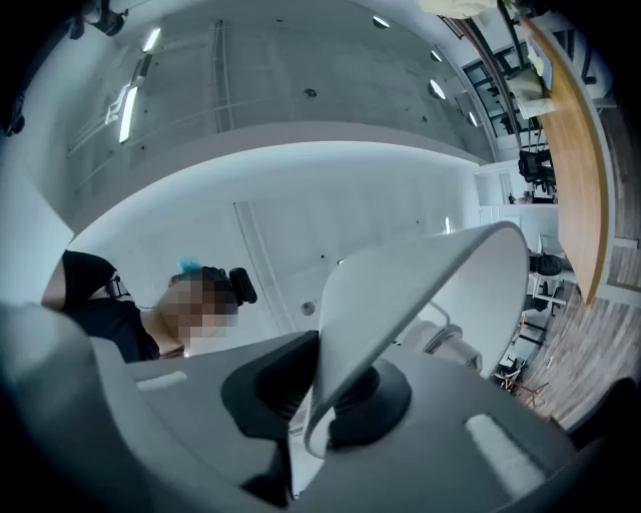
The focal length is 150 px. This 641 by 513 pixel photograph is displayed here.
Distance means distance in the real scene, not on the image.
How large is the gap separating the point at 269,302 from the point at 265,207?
1.454m

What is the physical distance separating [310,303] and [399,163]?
11.198ft

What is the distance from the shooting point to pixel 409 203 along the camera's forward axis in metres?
3.315

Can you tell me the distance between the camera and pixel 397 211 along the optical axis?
3.229 metres

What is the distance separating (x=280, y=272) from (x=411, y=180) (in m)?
3.683

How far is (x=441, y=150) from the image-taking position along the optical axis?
1.669 metres

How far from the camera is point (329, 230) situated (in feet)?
8.797

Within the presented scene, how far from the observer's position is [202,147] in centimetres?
77.7

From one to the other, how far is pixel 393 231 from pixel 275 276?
2676 mm

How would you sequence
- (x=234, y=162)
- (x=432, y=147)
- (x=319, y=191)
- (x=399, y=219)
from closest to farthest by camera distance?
(x=234, y=162) → (x=432, y=147) → (x=319, y=191) → (x=399, y=219)

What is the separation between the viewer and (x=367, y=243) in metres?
3.028

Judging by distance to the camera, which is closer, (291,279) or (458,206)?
(291,279)

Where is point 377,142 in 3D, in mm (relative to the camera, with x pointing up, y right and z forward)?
(1130, 564, 1277)

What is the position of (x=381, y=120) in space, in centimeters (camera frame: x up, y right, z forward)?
(312.8, 139.8, 271.8)

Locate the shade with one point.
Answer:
(421, 291)

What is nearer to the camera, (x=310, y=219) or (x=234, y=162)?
(x=234, y=162)

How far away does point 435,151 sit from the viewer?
1.610 meters

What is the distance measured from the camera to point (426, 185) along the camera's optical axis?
11.056ft
